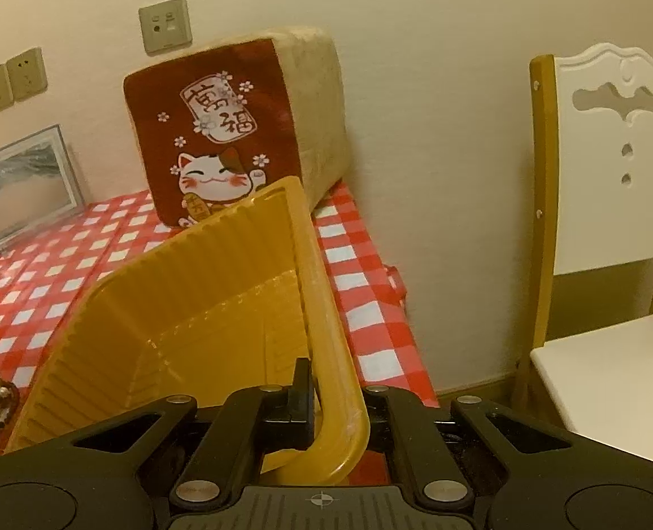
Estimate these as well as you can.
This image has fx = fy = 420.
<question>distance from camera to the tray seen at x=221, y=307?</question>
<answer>31.4 cm</answer>
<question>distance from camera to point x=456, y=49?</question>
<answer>66.0 cm</answer>
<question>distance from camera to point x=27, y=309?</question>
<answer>41.6 cm</answer>
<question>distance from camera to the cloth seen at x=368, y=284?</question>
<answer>36.7 cm</answer>
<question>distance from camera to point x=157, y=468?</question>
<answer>6.6 cm</answer>
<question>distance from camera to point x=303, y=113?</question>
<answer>43.0 cm</answer>
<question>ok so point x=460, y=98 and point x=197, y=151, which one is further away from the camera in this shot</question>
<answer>point x=460, y=98</answer>
